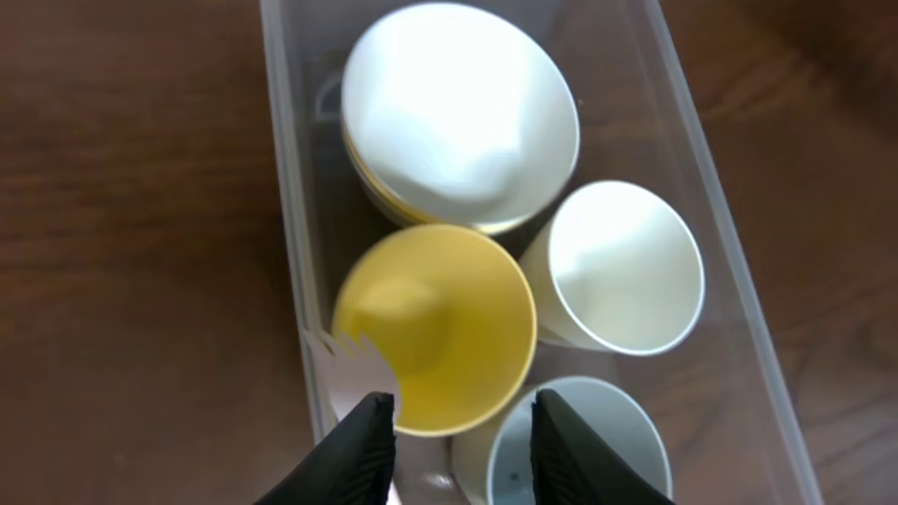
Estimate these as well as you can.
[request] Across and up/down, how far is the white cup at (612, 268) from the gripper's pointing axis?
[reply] right by 8.9 centimetres, down by 4.5 centimetres
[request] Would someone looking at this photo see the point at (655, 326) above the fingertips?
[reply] yes
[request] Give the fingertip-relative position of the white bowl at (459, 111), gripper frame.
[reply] right by 0.5 centimetres, up by 3.0 centimetres, forward by 20.5 centimetres
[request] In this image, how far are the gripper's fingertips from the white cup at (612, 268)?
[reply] 18.0 centimetres
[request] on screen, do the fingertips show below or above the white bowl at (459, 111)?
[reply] below
